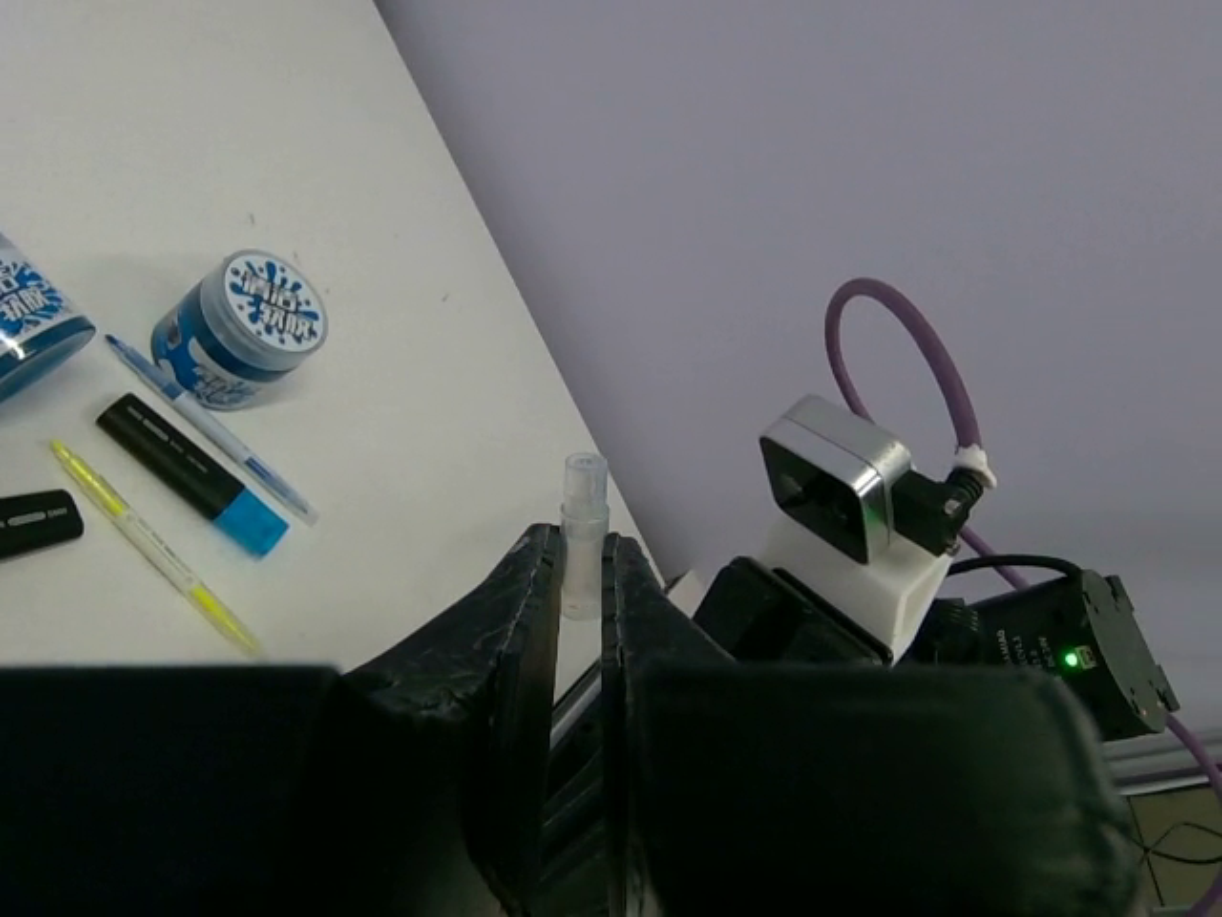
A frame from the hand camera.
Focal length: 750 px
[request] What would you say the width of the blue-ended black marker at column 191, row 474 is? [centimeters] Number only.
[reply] 2.5
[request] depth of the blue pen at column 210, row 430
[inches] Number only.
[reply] 16.1
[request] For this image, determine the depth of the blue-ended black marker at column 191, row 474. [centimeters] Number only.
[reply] 38.0
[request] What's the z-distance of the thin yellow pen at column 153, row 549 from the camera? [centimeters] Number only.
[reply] 35.7
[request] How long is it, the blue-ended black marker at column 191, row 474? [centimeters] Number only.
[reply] 10.2
